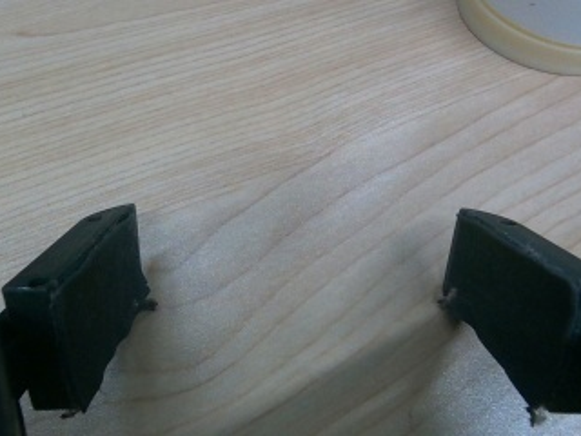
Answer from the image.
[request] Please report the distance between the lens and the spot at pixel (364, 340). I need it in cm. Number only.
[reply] 13.5
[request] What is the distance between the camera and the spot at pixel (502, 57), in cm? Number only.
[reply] 20.1
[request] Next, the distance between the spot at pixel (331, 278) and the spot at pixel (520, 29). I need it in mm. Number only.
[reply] 149
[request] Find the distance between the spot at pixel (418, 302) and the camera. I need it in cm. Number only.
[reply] 14.2
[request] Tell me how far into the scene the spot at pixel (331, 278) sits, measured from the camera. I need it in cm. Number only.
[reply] 14.3
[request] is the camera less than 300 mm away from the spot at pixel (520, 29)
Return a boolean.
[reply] True
